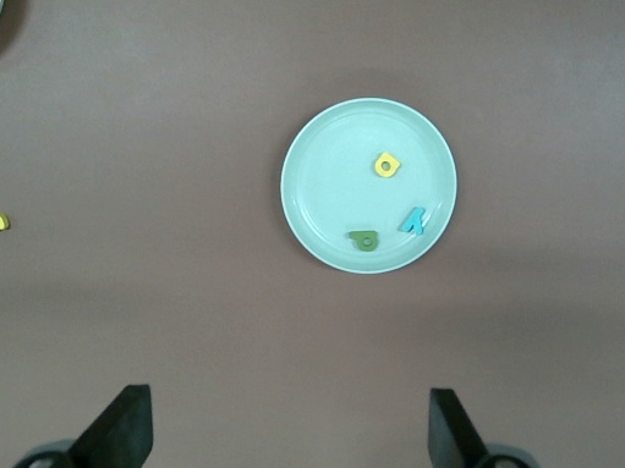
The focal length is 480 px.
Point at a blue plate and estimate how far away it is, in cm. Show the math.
Position in the image: (367, 187)
Edges: (356, 271), (381, 99)
Size in the image = √((381 − 356)² + (271 − 99)²) = 174 px
Real size ≈ 19.8 cm
Depth = focal length × real size / size in the image = 480 × 19.8 / 174 = 54.6 cm
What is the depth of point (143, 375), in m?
0.60
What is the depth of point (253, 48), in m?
0.53
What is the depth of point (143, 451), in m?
0.14
